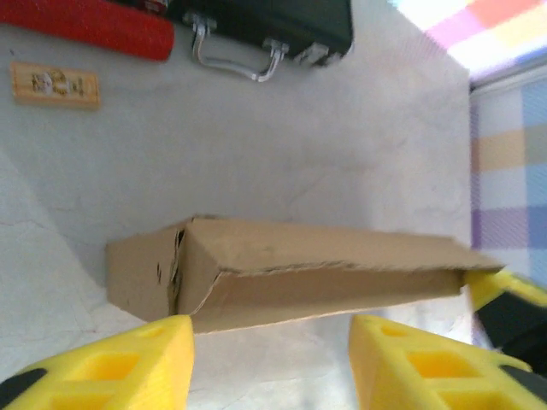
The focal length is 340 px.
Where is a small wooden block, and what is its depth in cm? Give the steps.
Location: (38, 84)
Opposite edges: (53, 105), (56, 67)
Apparent size = √((56 - 53)² + (105 - 67)²) = 38 px
True size ≈ 3.1 cm
Depth = focal length × true size / apparent size = 340 × 3.1 / 38 = 27.7 cm
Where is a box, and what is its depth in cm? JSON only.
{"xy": [234, 273], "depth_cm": 13.8}
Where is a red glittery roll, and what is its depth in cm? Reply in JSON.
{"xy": [101, 23], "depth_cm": 26.9}
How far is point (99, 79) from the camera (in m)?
0.299
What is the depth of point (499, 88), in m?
0.754
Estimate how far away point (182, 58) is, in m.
0.347
